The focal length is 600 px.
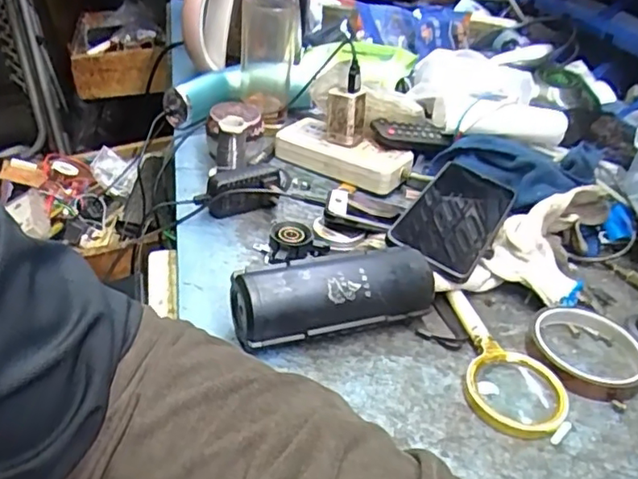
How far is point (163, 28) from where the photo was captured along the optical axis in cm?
130.2

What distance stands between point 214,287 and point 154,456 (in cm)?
22.9

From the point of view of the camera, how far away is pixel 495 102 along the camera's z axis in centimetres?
64.3

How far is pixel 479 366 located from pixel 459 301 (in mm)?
75

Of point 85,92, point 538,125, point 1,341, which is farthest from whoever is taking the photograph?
point 85,92

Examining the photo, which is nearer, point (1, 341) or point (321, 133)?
point (1, 341)

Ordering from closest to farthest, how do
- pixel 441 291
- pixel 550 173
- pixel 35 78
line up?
pixel 441 291 → pixel 550 173 → pixel 35 78

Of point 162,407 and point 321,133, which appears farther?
point 321,133

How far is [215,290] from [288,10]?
332mm

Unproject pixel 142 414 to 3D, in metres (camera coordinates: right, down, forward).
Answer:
(-0.083, 0.082, 0.279)

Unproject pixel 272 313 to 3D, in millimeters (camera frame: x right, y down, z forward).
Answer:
(-32, 52, 417)

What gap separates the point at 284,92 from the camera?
75.7 centimetres

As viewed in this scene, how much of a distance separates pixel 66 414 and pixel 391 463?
0.15 m

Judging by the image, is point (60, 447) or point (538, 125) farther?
point (538, 125)

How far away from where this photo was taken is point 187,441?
27.0 cm

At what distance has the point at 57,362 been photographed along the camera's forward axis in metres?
0.26

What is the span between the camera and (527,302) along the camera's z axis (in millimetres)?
518

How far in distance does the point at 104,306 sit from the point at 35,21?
5.555 ft

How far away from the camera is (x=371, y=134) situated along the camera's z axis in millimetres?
684

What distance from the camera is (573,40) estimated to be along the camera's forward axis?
0.91 metres

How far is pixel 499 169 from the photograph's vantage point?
2.037 ft

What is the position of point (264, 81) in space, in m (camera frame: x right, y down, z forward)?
(-0.071, -0.206, 0.780)

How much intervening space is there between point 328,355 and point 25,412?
230 mm
